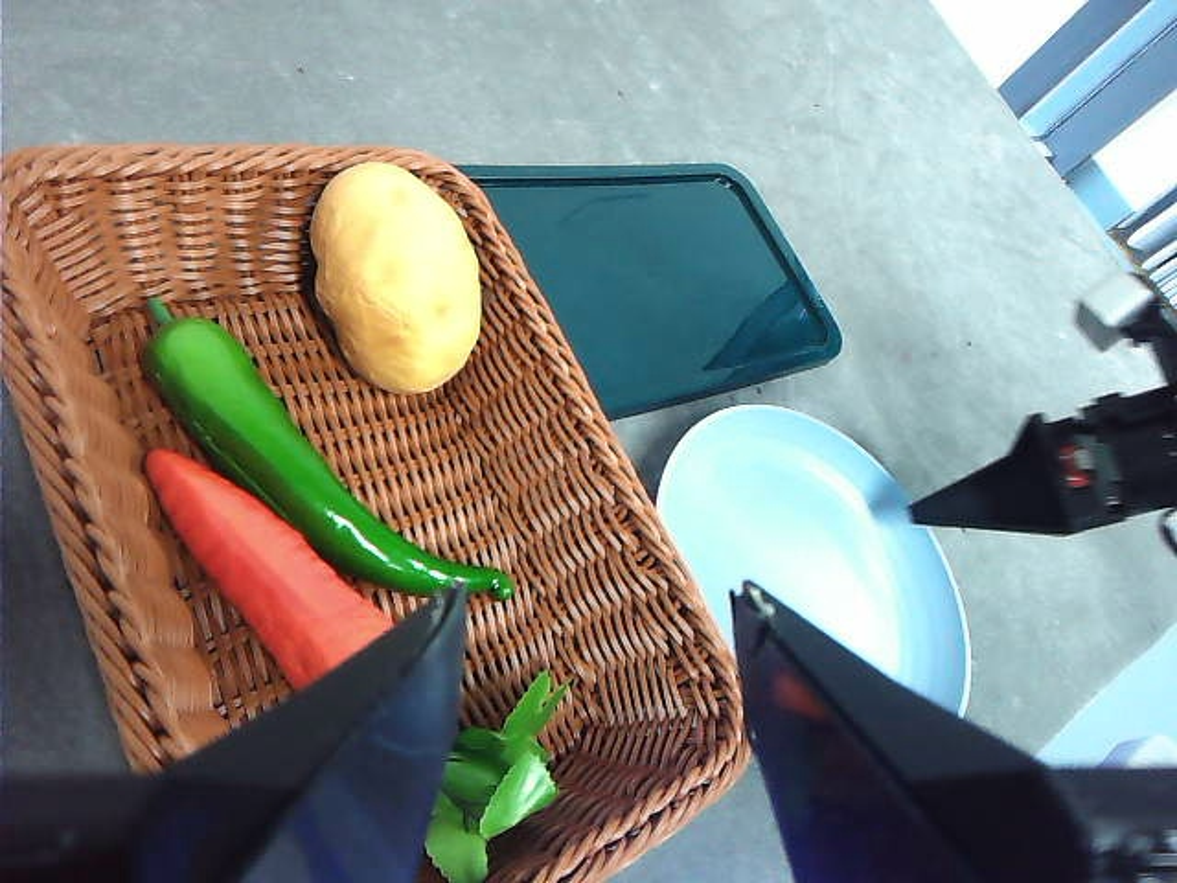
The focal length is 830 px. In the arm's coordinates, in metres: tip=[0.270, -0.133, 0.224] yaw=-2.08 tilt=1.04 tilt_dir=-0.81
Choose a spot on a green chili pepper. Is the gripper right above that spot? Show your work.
Green chili pepper: pixel (276, 460)
Going straight down, the gripper lands at: (317, 863)
Gap right in the picture ≈ -0.045 m
Gap up in the picture ≈ 0.120 m
Picture right, in the arm's axes = (cos(yaw), sin(yaw)) = (cos(-2.08), sin(-2.08)) = (-0.487, -0.873)
Picture up, in the arm's axes = (-sin(yaw), cos(yaw)) = (0.873, -0.487)
Move = gap right · picture right + gap up · picture up = -0.045 · (-0.487, -0.873) + 0.120 · (0.873, -0.487) = (0.127, -0.019) m
Goal = tip + move = (0.270, -0.133) + (0.127, -0.019) = (0.397, -0.152) m
Distance to move = √(0.127² + (-0.019)²) = 0.128 m
Lined up (within 0.02 m)? 0.128 ≥ 0.02, so no
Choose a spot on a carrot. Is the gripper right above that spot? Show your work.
Carrot: pixel (256, 560)
Going straight down, the gripper lands at: (317, 863)
Gap right in the picture ≈ -0.044 m
Gap up in the picture ≈ 0.082 m
Picture right, in the arm's axes = (cos(yaw), sin(yaw)) = (cos(-2.08), sin(-2.08)) = (-0.487, -0.873)
Picture up, in the arm's axes = (-sin(yaw), cos(yaw)) = (0.873, -0.487)
Move = gap right · picture right + gap up · picture up = -0.044 · (-0.487, -0.873) + 0.082 · (0.873, -0.487) = (0.093, -0.002) m
Goal = tip + move = (0.270, -0.133) + (0.093, -0.002) = (0.363, -0.135) m
Distance to move = √(0.093² + (-0.002)²) = 0.093 m
Lined up (within 0.02 m)? 0.093 ≥ 0.02, so no
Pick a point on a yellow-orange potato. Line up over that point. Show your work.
Yellow-orange potato: pixel (396, 275)
Going straight down, the gripper lands at: (317, 863)
Gap right in the picture ≈ -0.022 m, ignoring height (the point only appears right of the landing spot because of the viewpoint)
Gap up in the picture ≈ 0.191 m
Picture right, in the arm's axes = (cos(yaw), sin(yaw)) = (cos(-2.08), sin(-2.08)) = (-0.487, -0.873)
Picture up, in the arm's axes = (-sin(yaw), cos(yaw)) = (0.873, -0.487)
Move = gap right · picture right + gap up · picture up = -0.022 · (-0.487, -0.873) + 0.191 · (0.873, -0.487) = (0.177, -0.074) m
Goal = tip + move = (0.270, -0.133) + (0.177, -0.074) = (0.447, -0.207) m
Distance to move = √(0.177² + (-0.074)²) = 0.192 m
Lined up to begin with (within 0.02 m)? 0.192 ≥ 0.02, so no
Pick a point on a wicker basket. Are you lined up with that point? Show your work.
Wicker basket: pixel (607, 552)
Going straight down, the gripper lands at: (317, 863)
Gap right in the picture ≈ 0.086 m
Gap up in the picture ≈ 0.113 m
Picture right, in the arm's axes = (cos(yaw), sin(yaw)) = (cos(-2.08), sin(-2.08)) = (-0.487, -0.873)
Picture up, in the arm's axes = (-sin(yaw), cos(yaw)) = (0.873, -0.487)
Move = gap right · picture right + gap up · picture up = 0.086 · (-0.487, -0.873) + 0.113 · (0.873, -0.487) = (0.057, -0.130) m
Goal = tip + move = (0.270, -0.133) + (0.057, -0.130) = (0.327, -0.263) m
Distance to move = √(0.057² + (-0.130)²) = 0.142 m
Lined up (within 0.02 m)? 0.142 ≥ 0.02, so no
